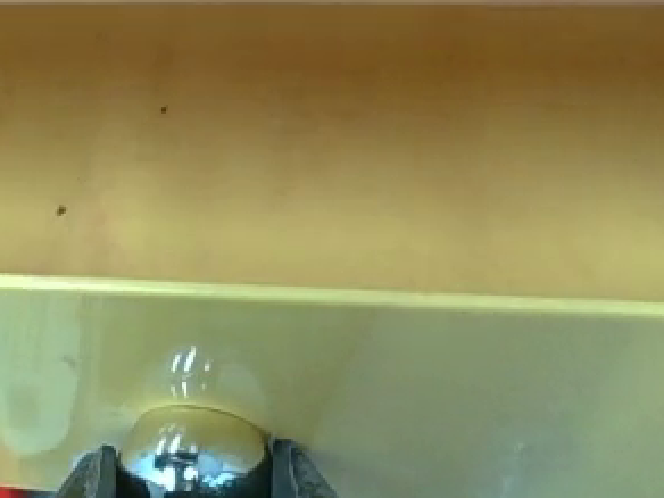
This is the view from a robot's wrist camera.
distance from the spot at (328, 30) to the spot at (96, 158)?
a: 0.06 meters b: 0.10 meters
Answer: a
distance from the spot at (326, 121) to the spot at (512, 176)?
a: 0.01 meters b: 0.04 meters c: 0.02 meters
Answer: b
distance from the spot at (183, 110) to the spot at (12, 246)?
a: 0.02 meters b: 0.05 meters
Answer: b
Taking 0.2 meters as the threshold, is the spot at (342, 392) beyond it from the camera?
a: Yes b: No
Answer: b
What's the z-distance of the spot at (512, 176) from the camera?
a: 0.22 meters b: 2.06 meters c: 0.98 meters d: 0.46 meters
Answer: a
